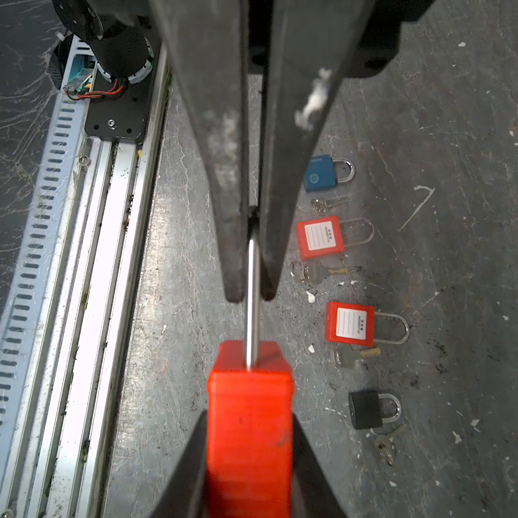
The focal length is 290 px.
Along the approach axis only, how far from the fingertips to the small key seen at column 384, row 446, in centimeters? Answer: about 12.1 centimeters
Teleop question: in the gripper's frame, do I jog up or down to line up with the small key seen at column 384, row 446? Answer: down
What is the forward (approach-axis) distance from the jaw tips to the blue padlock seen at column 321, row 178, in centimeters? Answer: about 27.7 centimeters
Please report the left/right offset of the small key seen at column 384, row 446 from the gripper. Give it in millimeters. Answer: right by 143 millimeters
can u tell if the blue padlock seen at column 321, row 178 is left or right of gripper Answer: right
